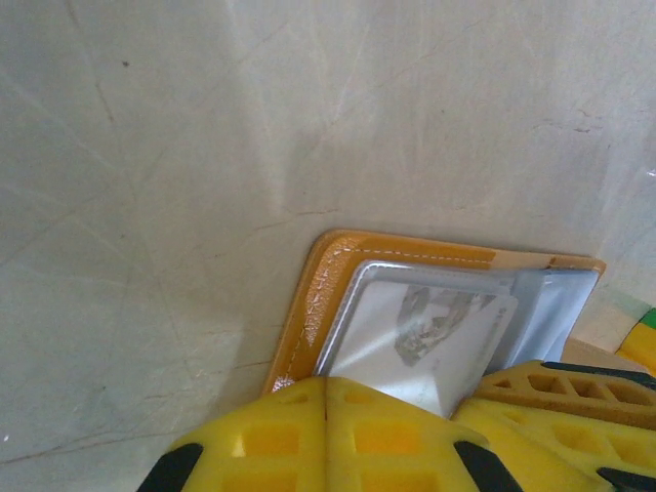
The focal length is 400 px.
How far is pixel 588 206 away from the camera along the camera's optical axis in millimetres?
144

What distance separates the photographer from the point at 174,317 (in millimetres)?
67

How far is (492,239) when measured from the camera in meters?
0.115

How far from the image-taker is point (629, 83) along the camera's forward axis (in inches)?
4.70

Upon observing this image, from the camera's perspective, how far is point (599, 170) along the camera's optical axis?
136 millimetres

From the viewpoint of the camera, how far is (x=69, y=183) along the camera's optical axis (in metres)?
0.049

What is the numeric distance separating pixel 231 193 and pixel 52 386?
0.040 m

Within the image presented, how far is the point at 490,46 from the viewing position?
0.080m

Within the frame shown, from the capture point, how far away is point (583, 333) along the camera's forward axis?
22.3 centimetres

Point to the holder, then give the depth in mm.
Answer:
(319, 297), 81 mm

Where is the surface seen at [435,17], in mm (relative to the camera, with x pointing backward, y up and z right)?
(-69, 40, 19)

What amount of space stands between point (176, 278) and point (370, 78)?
0.150ft

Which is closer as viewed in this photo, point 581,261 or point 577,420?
point 577,420

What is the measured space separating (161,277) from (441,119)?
0.200ft

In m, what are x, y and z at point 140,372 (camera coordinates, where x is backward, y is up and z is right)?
(-0.068, -0.021, -0.031)

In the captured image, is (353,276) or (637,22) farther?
(637,22)

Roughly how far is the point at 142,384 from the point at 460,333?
0.259 feet
